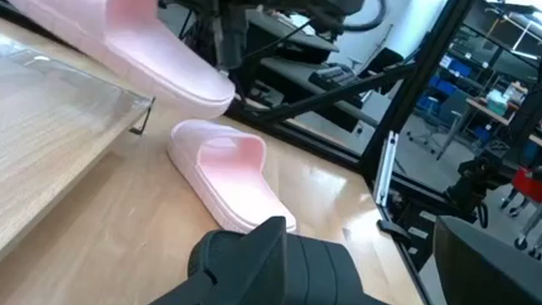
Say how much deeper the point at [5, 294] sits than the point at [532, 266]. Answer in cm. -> 20.2cm.
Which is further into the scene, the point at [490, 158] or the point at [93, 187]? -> The point at [490, 158].
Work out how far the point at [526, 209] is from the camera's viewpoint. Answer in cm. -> 352.4cm.
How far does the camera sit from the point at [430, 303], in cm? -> 46.6cm.
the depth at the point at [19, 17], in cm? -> 71.6cm.
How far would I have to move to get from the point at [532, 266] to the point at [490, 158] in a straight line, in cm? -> 86.9cm.
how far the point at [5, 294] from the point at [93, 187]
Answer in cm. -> 14.5cm.
